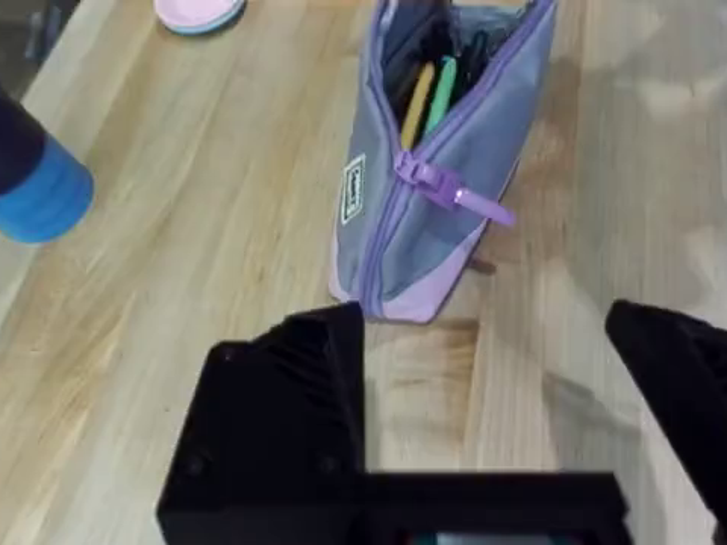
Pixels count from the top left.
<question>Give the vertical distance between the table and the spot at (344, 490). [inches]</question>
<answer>9.5 inches</answer>
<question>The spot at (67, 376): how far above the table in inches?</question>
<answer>0.0 inches</answer>
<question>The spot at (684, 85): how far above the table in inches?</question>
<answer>0.0 inches</answer>
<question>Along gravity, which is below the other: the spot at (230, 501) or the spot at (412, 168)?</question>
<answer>The spot at (412, 168)</answer>
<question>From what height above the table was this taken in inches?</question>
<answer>12.7 inches</answer>
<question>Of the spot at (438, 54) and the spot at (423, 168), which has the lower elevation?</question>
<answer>The spot at (438, 54)</answer>
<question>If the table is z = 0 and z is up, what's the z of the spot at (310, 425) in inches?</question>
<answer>9.1 inches</answer>
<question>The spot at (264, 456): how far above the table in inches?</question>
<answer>9.2 inches</answer>
